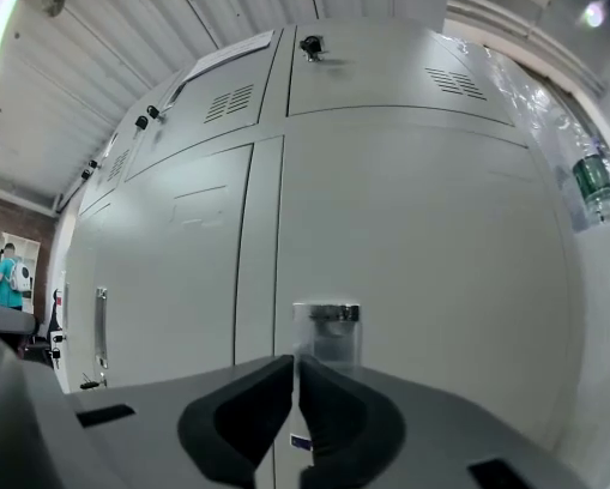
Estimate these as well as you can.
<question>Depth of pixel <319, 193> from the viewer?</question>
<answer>Estimated at 13.2 centimeters.</answer>
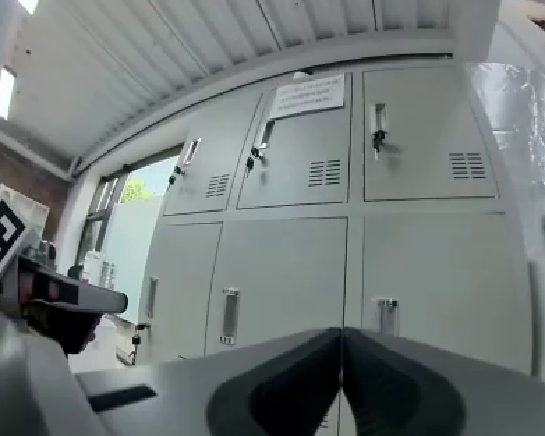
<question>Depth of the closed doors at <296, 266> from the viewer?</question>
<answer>Estimated at 38.1 centimeters.</answer>
